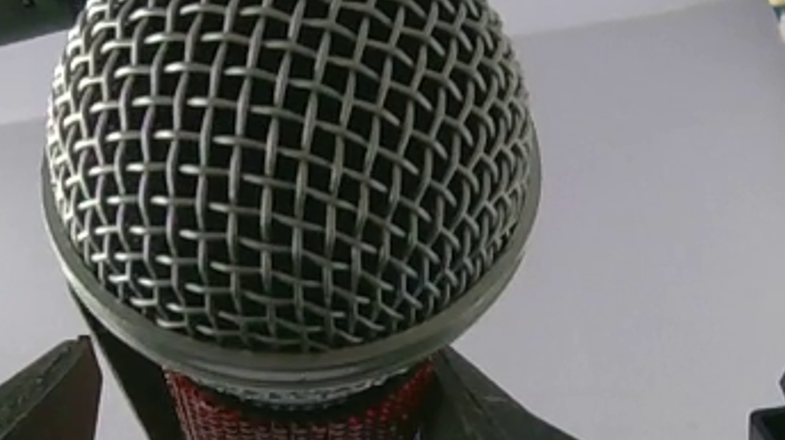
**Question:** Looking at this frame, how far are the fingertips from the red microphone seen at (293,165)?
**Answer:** 75 millimeters

